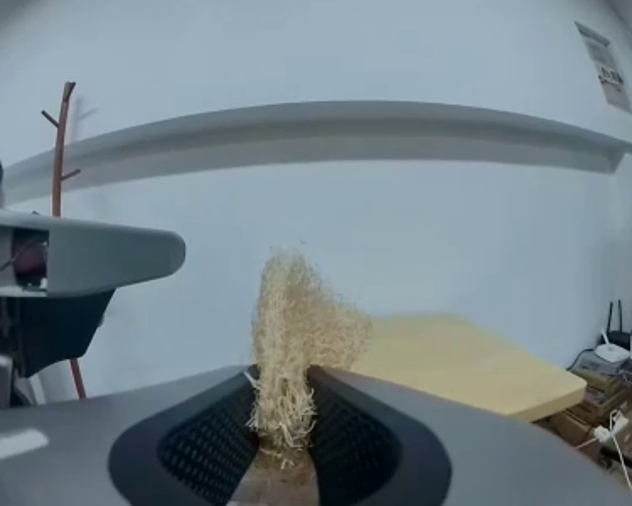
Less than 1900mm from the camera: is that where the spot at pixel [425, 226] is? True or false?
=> True.
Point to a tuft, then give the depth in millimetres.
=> [295, 328], 106mm
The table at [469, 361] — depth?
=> 530mm.
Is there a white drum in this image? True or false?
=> False.
